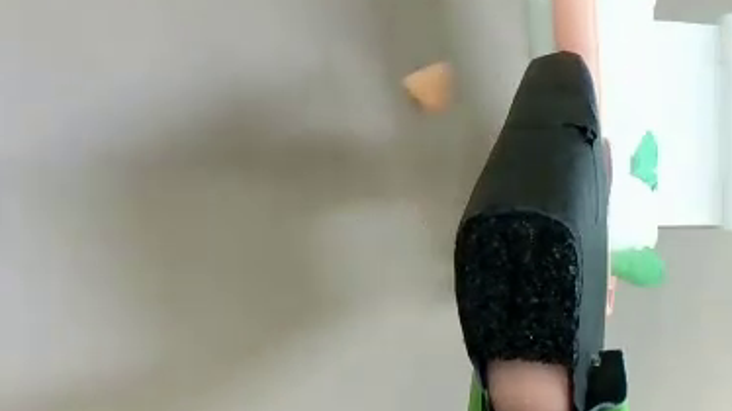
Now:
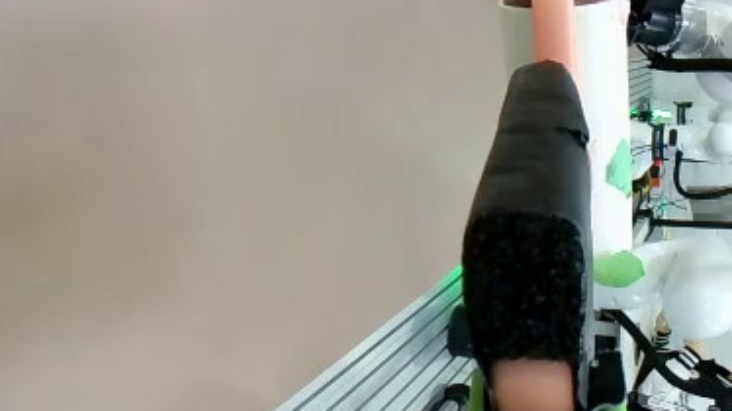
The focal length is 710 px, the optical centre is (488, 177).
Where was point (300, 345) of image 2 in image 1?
out of view
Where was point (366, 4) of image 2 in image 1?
hidden
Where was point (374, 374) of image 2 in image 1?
out of view
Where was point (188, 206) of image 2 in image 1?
out of view
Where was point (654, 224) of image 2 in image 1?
out of view
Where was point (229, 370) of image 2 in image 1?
out of view
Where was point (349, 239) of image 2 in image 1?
out of view
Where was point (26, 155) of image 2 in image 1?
out of view
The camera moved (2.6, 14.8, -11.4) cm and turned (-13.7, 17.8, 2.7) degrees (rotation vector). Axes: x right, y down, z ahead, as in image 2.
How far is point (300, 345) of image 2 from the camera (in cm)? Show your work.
Match in image 1: out of view, so can't triangulate
Depth by eye: about 44.0 cm
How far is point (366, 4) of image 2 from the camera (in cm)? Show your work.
Match in image 1: hidden, so can't triangulate
Depth by eye: about 48.9 cm
